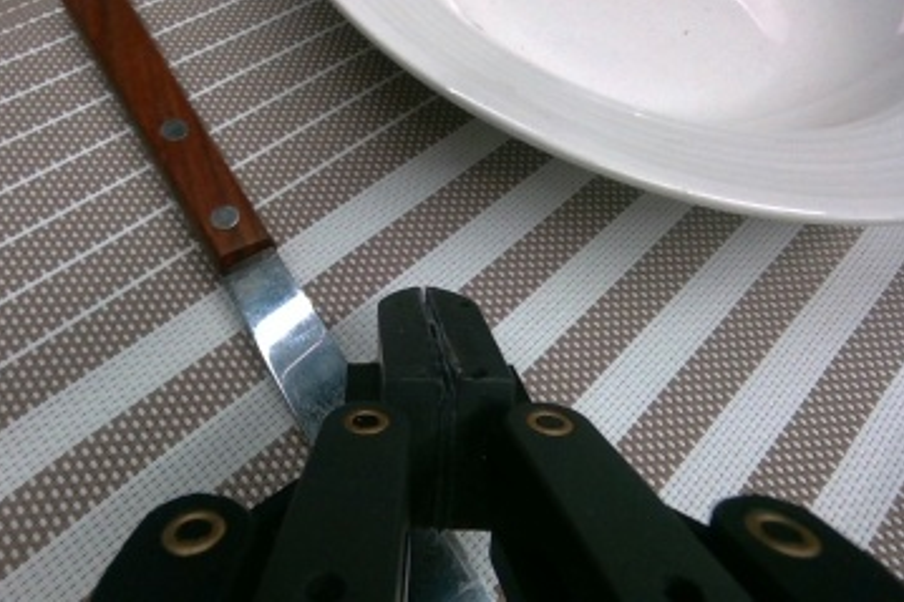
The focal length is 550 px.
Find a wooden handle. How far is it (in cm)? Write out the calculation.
Position in the image: (210, 195)
Opposite edges: (143, 136), (191, 108)
Size in the image = √((191 - 143)² + (136 - 108)²) = 56 px
Real size ≈ 1.3 cm
Distance from the camera = focal length · real size / size in the image = 550 · 1.3 / 56 = 12.8 cm
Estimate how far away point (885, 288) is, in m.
0.133
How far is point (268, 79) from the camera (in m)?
0.145
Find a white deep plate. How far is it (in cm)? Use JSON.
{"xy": [726, 99], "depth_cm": 14.8}
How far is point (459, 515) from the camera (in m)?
0.078
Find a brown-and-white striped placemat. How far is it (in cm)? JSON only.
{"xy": [61, 399], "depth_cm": 10.4}
